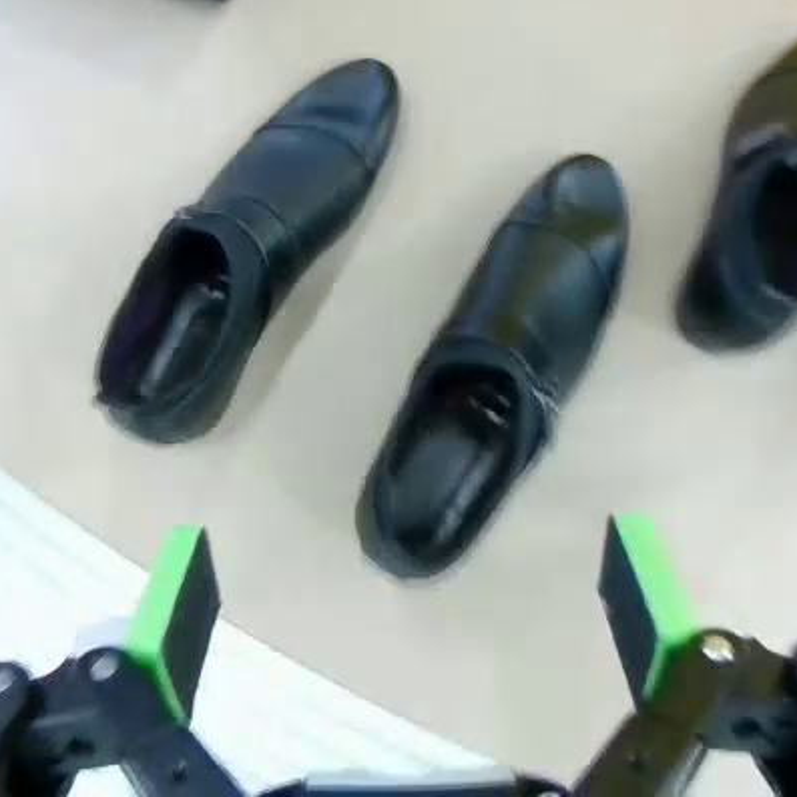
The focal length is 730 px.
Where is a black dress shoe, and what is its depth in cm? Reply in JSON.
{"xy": [239, 255], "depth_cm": 35.9}
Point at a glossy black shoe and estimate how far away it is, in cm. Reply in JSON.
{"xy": [787, 195], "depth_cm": 37.7}
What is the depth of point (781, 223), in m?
0.372
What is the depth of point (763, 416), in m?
0.430
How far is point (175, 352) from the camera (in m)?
0.399
